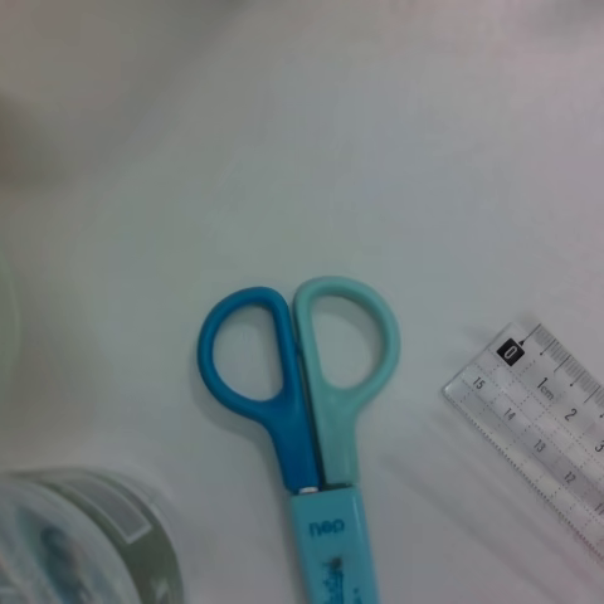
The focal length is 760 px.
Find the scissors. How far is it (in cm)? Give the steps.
Position in the image: (317, 459)
Edge pixels: (298, 288), (298, 555)
Apparent size = 555 - 288 = 267 px
Physical size: about 7.1 cm
Distance = focal length * physical size / apparent size = 760 * 7.1 / 267 = 20.2 cm
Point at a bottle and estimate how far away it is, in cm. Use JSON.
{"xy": [71, 535], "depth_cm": 12.6}
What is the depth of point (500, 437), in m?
0.191
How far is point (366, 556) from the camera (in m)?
0.196
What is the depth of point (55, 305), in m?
0.223
